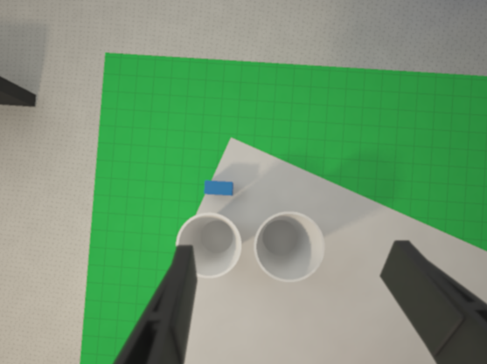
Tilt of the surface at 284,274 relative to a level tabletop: 81°
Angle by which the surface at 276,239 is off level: 0°
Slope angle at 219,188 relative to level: 0°
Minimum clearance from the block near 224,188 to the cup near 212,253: 3.5 centimeters
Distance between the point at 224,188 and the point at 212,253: 10.9 centimeters
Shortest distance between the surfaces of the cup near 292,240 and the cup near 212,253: 1.7 centimeters
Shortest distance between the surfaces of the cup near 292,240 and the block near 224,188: 6.7 centimeters
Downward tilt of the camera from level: 85°
